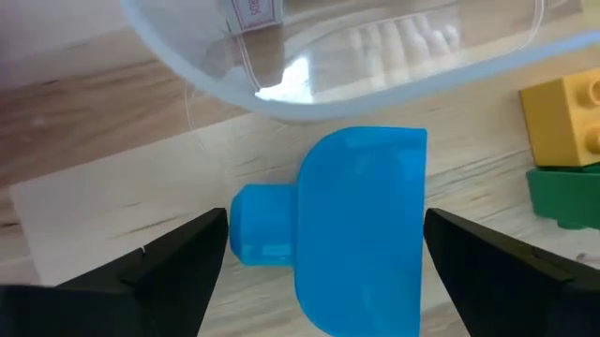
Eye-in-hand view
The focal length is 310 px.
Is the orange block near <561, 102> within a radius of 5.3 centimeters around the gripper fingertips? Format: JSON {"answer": false}
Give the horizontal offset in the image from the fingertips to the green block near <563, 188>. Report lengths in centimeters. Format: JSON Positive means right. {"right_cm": 8.4}
